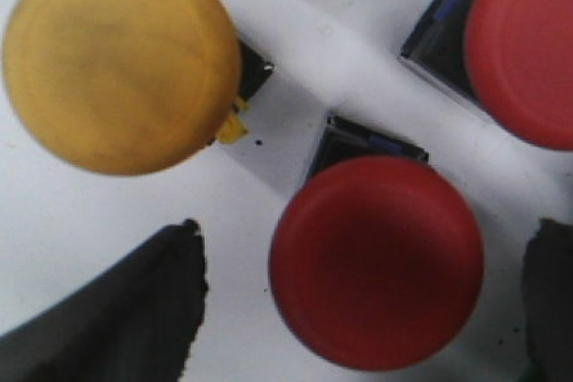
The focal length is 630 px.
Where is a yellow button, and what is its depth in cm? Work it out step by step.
Location: (121, 49)
Endpoints: (3, 61), (240, 61)
Span in the image = 240 − 3 = 237 px
Real span ≈ 3.7 cm
Depth = focal length × real span / span in the image = 630 × 3.7 / 237 = 9.8 cm
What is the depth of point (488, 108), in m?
0.113
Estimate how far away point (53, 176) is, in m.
0.177
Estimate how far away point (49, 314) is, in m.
0.082
